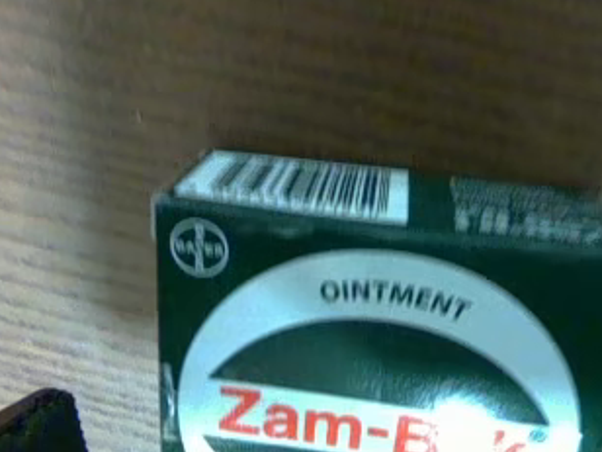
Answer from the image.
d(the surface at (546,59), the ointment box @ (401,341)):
0.047 m
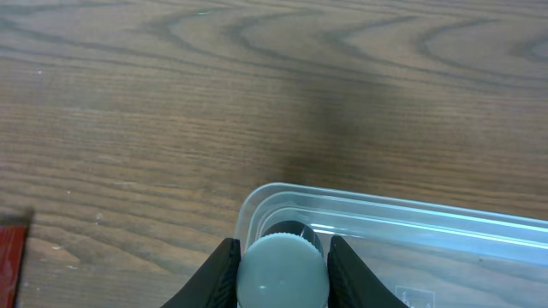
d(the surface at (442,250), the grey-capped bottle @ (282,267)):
0.205 m
